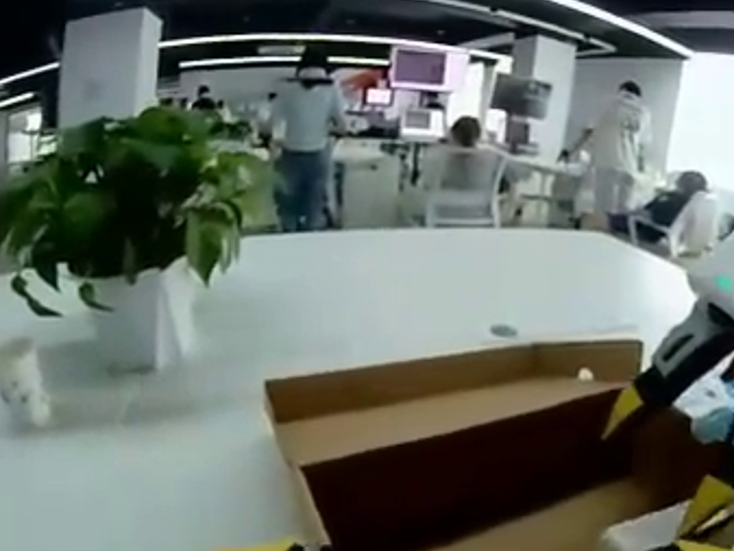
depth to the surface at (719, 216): 3.88m
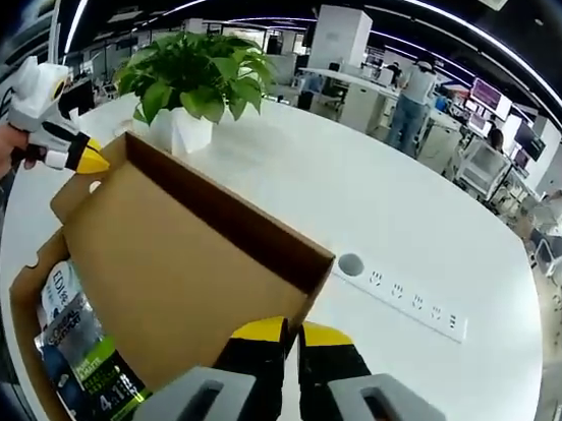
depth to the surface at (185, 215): 0.19m
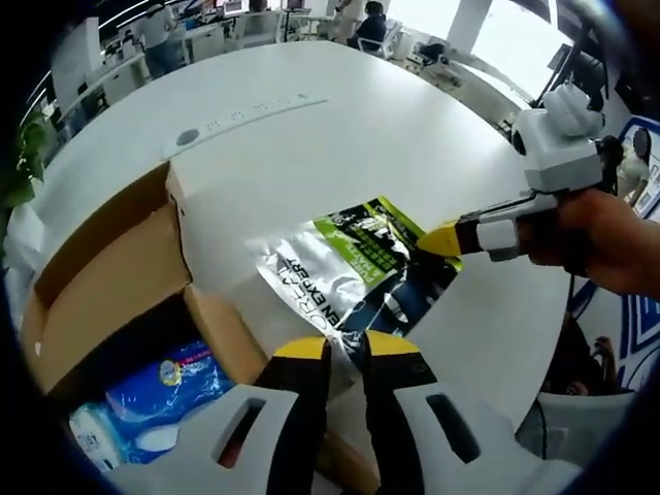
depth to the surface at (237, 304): 0.16m
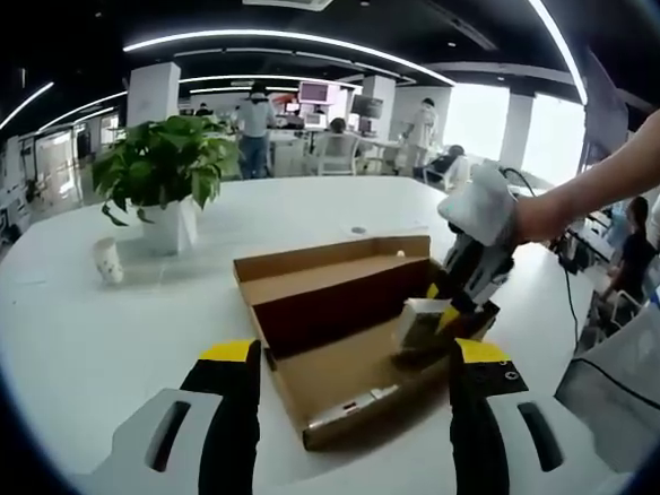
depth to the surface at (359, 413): 0.17m
